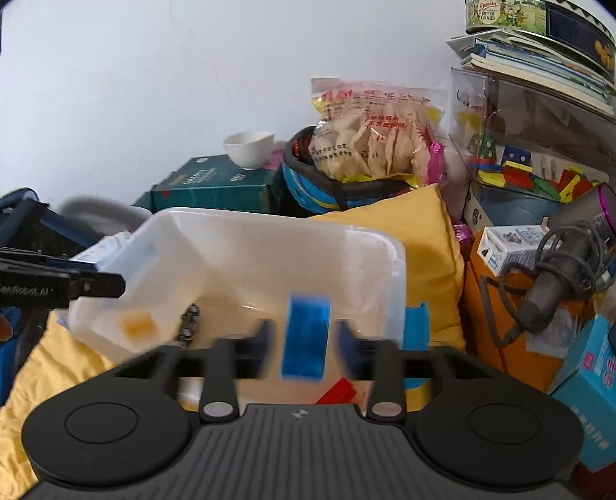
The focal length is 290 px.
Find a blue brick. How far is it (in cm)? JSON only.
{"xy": [305, 342], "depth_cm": 13.1}
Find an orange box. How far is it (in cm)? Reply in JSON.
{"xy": [501, 316], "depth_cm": 26.3}
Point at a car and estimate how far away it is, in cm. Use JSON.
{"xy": [189, 321], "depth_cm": 33.5}
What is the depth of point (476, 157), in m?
0.365
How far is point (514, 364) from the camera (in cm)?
21.8
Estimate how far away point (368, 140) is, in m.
0.420
